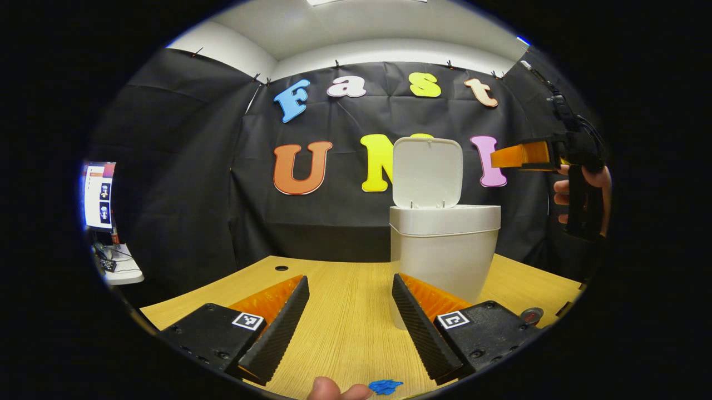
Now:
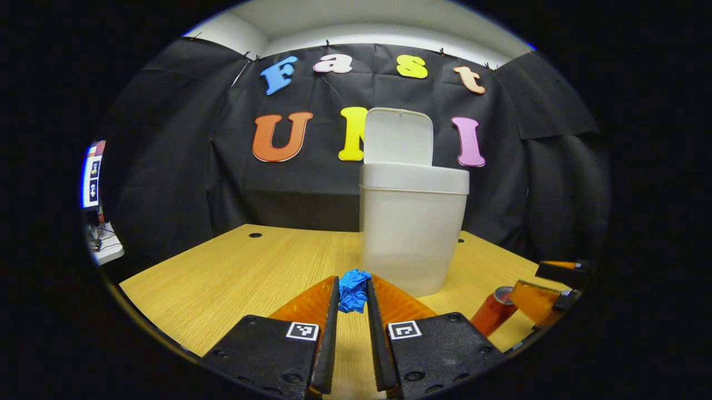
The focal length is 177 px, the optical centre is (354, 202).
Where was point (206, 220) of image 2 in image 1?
[230, 251]
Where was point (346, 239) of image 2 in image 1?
[374, 272]
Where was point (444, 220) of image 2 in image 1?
[477, 257]
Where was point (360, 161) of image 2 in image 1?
[385, 193]
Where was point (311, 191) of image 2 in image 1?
[337, 223]
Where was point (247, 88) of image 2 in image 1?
[262, 115]
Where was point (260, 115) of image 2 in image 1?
[278, 145]
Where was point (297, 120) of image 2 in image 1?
[317, 151]
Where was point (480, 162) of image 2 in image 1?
[502, 181]
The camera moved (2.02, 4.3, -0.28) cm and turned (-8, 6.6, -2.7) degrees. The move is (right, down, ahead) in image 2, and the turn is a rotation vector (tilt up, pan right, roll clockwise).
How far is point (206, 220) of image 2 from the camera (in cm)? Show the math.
Match in image 1: (230, 251)
Lens distortion: too large to triangulate
Estimated depth: about 63.9 cm
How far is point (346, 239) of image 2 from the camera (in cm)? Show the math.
Match in image 1: (374, 272)
Lens distortion: too large to triangulate
Estimated depth: about 61.1 cm
